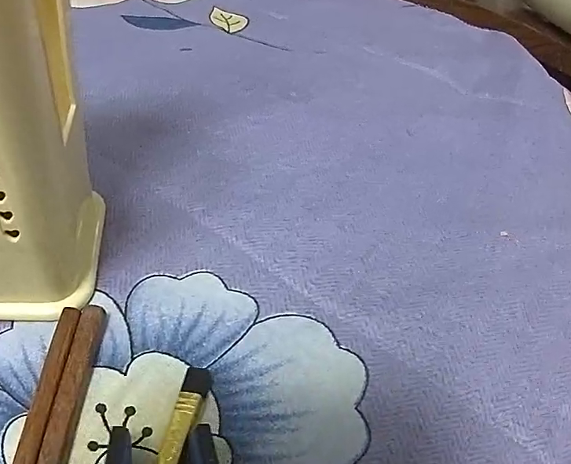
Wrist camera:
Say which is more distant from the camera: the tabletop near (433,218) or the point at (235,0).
point at (235,0)
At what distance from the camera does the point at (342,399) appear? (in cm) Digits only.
13.5
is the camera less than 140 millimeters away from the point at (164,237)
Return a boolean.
False
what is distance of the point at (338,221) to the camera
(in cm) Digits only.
18.8
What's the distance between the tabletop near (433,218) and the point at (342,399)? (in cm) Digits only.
9.5
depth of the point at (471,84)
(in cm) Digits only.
30.6
